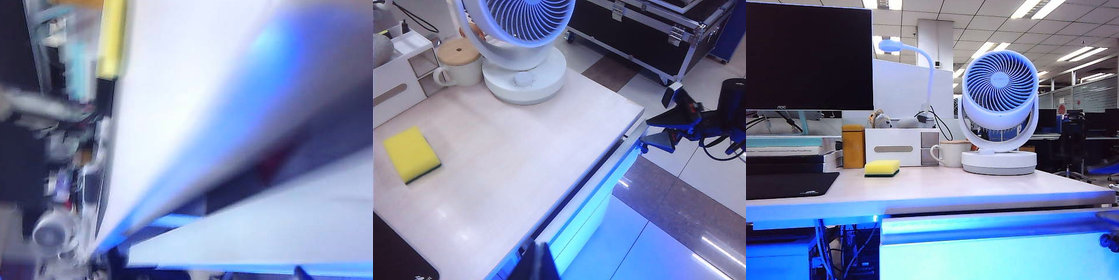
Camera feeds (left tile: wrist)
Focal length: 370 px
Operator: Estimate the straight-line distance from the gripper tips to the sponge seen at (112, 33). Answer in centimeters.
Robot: 44.8
